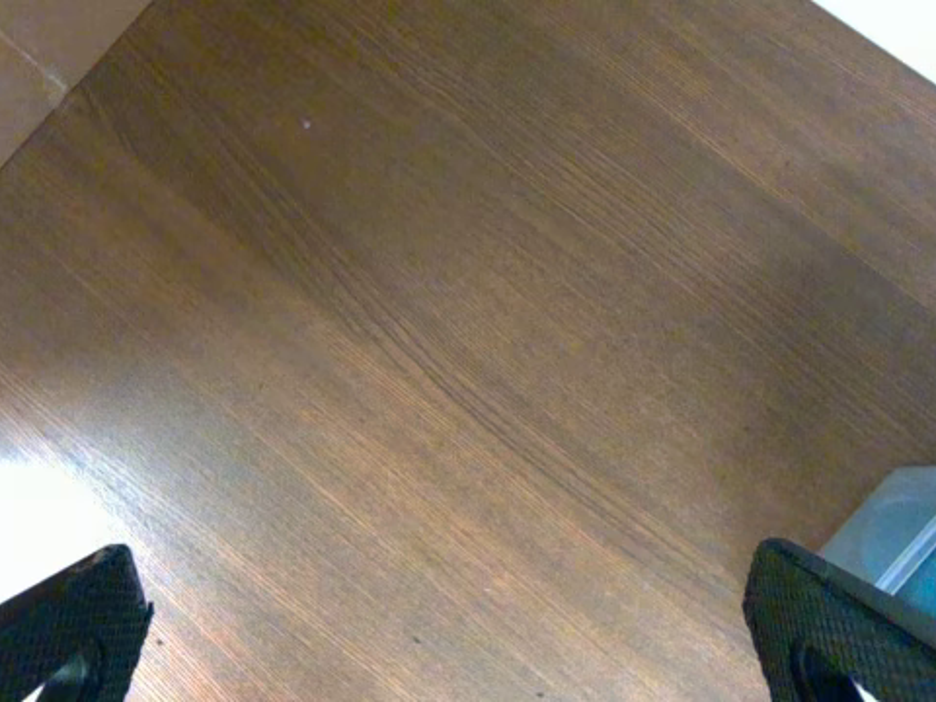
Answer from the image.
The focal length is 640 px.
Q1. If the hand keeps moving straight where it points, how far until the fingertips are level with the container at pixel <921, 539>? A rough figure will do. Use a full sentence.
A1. Measured along the approach axis, the fingertips are short of the container at pixel <921, 539> by 0.17 m.

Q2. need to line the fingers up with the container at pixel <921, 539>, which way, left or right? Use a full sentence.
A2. The side of the gripper that the container at pixel <921, 539> is on is the right.

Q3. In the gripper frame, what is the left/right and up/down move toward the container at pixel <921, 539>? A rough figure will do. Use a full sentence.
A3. Aligning the claw with the container at pixel <921, 539> in the gripper's frame takes 0.23 m right and 0.15 m down.

